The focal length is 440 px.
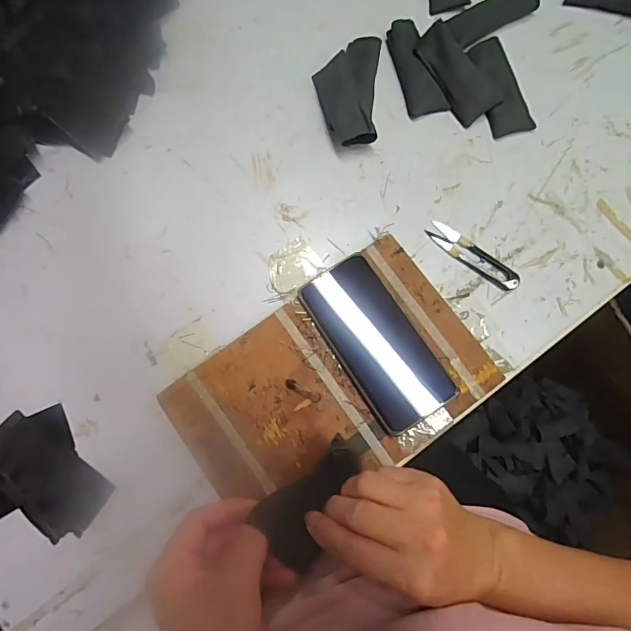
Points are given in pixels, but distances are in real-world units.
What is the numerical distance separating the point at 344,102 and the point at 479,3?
0.203 metres

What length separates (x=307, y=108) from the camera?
47.4cm

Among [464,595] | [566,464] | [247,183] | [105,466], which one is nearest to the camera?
[464,595]

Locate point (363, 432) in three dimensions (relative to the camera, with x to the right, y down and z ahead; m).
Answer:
(0.043, 0.106, 0.394)

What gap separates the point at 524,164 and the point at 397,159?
0.132 m

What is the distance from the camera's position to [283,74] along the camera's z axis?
1.586 feet

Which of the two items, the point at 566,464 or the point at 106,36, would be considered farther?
the point at 566,464

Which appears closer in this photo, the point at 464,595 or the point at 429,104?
the point at 464,595

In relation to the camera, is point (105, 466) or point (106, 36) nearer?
point (105, 466)

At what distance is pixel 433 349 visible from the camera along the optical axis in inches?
16.02

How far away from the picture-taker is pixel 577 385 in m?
0.867

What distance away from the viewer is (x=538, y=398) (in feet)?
2.916

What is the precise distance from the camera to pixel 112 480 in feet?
1.321

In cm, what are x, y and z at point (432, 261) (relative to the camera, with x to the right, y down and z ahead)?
(11.7, -5.4, 43.7)

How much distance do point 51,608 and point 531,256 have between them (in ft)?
1.805

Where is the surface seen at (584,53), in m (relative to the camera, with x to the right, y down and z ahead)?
(0.293, -0.284, 0.474)

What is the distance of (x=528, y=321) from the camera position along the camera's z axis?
42.5cm

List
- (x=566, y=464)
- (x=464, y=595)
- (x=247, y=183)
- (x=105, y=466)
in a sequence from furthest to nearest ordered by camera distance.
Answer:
(x=566, y=464)
(x=247, y=183)
(x=105, y=466)
(x=464, y=595)

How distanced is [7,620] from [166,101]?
519 millimetres

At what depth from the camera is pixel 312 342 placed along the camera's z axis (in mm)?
410

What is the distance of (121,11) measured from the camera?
1.568ft

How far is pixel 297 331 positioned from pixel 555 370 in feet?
2.326

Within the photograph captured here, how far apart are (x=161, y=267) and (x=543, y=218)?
391 millimetres
